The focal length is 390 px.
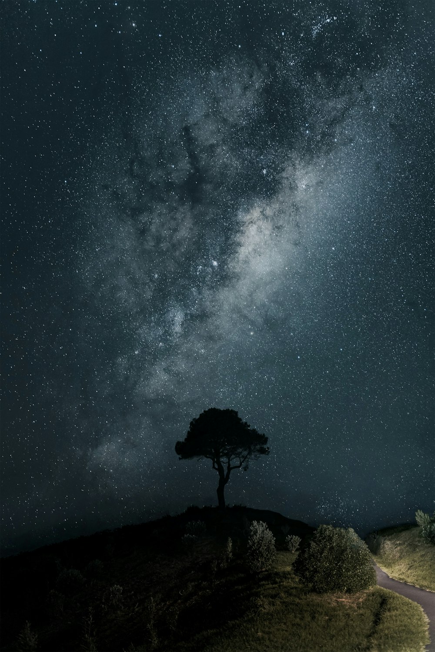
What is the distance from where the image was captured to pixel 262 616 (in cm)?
1496

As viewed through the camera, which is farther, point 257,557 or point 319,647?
point 257,557

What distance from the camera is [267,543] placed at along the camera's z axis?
21.2m

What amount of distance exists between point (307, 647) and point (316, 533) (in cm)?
630

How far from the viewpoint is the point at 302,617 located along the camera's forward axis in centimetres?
1497

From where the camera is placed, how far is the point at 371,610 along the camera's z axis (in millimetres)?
15859

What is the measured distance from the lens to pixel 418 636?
43.4 ft

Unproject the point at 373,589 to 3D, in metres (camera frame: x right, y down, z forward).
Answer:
(7.32, 12.39, 18.53)

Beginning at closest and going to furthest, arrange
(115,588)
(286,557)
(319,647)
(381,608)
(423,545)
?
(319,647), (381,608), (115,588), (286,557), (423,545)

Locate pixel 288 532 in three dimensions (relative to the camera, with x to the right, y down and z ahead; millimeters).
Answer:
(6046, 17692, 33688)

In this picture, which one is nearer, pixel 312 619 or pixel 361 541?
pixel 312 619

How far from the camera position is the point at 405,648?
40.2 ft

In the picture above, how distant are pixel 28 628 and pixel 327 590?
488 inches

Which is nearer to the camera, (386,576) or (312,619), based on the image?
(312,619)

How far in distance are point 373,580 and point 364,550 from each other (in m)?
1.24

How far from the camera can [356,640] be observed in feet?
43.3

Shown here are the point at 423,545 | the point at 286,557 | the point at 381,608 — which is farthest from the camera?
the point at 423,545

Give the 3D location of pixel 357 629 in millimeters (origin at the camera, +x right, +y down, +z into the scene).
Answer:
(4988, 10821, 14047)

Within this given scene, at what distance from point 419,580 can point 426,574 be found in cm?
72

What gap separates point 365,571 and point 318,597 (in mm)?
2601

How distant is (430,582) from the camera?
2139cm

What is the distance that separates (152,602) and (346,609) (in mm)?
7949

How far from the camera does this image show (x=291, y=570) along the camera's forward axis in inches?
802
